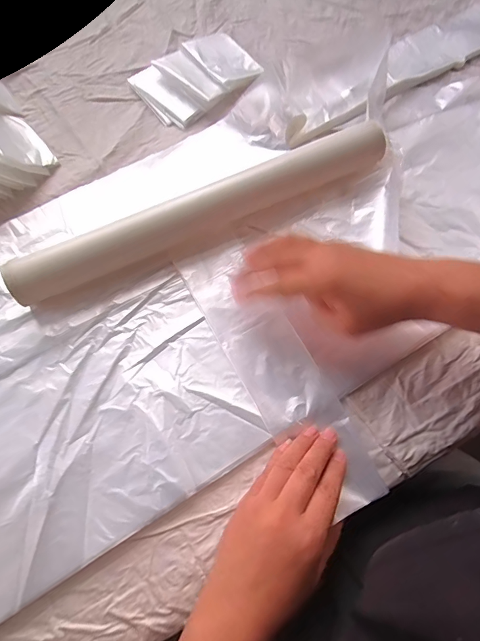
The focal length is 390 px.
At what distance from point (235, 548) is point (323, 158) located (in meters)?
0.339

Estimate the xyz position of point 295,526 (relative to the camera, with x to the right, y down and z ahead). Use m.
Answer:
(0.036, 0.133, 0.252)

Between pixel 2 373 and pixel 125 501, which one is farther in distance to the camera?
pixel 2 373

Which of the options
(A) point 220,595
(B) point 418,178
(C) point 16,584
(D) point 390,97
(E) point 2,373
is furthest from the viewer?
(D) point 390,97

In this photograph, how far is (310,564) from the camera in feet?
0.819

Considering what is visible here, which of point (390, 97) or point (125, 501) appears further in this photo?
point (390, 97)

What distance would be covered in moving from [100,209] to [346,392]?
29.1 centimetres

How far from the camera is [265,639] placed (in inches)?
9.36

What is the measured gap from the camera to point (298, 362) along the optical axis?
33.3 cm

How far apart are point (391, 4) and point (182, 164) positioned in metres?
0.355

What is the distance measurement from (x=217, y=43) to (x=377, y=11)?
0.210 m

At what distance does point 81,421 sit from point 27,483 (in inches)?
2.28

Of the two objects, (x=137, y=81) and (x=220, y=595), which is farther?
(x=137, y=81)

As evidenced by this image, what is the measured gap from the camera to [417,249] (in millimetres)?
369

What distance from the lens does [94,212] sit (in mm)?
388

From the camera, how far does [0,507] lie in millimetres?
297

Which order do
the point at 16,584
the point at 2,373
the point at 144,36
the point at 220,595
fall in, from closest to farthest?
the point at 220,595 → the point at 16,584 → the point at 2,373 → the point at 144,36

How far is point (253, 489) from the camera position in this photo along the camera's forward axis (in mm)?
287

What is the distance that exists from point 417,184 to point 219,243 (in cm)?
20.6

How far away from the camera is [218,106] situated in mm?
442

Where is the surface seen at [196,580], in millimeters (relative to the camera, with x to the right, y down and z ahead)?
(-32, 191, 287)

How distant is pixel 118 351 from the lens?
0.337 m

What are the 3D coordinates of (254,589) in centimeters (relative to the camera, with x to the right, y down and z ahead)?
(0.9, 16.8, 24.4)
